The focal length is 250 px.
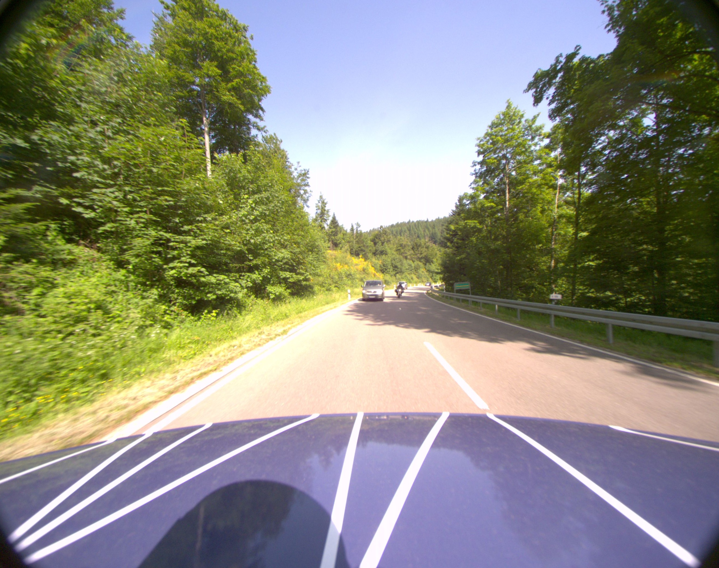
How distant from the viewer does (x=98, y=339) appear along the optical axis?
5455 millimetres

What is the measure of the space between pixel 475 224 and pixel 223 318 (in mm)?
22914

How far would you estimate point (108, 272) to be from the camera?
26.2ft

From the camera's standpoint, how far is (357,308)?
1686 cm

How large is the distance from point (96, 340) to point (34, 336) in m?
1.03

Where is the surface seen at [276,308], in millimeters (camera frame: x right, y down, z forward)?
(-4854, 1270, 14512)

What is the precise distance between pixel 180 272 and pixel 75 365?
163 inches

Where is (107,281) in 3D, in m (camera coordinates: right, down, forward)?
(-7.64, -0.16, 7.62)

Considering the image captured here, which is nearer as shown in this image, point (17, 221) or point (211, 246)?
point (17, 221)

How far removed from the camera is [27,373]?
3774 mm

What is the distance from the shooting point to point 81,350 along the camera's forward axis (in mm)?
4975

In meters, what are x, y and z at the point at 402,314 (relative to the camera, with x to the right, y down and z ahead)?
(2.16, 1.47, 13.27)

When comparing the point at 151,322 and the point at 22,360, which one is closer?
the point at 22,360

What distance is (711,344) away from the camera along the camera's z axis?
4.23 m

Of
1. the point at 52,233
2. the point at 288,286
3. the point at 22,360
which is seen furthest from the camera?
the point at 288,286

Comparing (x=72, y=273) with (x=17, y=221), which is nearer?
(x=17, y=221)

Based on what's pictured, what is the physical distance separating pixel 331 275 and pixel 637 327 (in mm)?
30715

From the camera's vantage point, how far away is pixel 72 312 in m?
6.26

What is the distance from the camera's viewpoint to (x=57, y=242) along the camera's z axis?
7.43 metres

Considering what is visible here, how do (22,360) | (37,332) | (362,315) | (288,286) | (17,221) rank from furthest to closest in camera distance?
(288,286)
(362,315)
(17,221)
(37,332)
(22,360)

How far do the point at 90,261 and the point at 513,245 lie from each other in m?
28.2

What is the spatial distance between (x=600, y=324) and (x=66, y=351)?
11441mm

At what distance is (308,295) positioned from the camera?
68.8 ft
